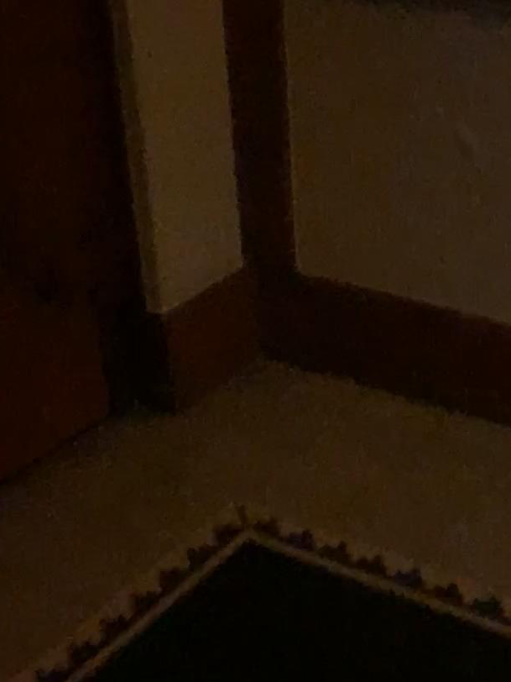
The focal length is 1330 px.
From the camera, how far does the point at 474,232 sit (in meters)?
2.72

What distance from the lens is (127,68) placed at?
2.64m

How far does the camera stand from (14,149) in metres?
2.53

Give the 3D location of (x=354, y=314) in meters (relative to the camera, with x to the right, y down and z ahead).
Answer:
(0.22, -0.06, 2.97)

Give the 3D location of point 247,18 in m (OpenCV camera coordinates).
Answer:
(-0.01, -0.66, 2.83)

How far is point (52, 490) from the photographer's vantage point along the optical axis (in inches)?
107

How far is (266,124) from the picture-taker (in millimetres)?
2923

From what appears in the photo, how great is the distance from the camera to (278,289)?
3060 mm

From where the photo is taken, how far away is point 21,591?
7.87 ft

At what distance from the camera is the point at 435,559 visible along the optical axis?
2412 millimetres

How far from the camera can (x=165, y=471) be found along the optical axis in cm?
275
